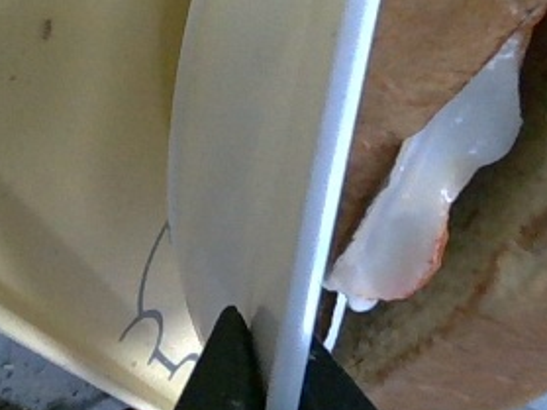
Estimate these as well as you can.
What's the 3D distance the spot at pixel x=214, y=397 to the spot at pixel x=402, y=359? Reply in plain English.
It's about 51 millimeters.
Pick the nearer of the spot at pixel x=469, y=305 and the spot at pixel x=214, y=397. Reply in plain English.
The spot at pixel x=214, y=397, I think.
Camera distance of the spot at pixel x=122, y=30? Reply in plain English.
Roughly 126 millimeters.
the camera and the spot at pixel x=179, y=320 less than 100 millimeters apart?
No
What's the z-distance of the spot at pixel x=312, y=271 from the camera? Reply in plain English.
The spot at pixel x=312, y=271 sits about 79 millimeters away.
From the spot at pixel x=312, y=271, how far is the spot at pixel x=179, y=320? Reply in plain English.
About 118 millimeters, straight-line.
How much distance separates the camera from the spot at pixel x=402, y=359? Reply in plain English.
Roughly 123 millimeters from the viewpoint.
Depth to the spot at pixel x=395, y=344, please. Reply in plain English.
Around 124 millimeters.
